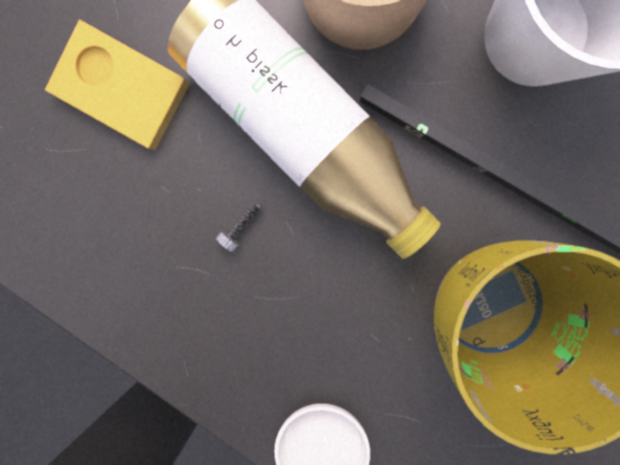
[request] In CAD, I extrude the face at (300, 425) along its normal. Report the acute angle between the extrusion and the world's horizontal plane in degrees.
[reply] 90
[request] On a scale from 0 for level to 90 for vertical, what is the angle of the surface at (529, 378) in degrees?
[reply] 79
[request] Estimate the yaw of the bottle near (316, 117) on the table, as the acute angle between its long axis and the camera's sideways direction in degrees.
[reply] 45
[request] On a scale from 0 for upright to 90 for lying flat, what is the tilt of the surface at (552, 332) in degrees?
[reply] 16
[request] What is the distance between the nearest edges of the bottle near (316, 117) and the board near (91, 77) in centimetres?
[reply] 0.9
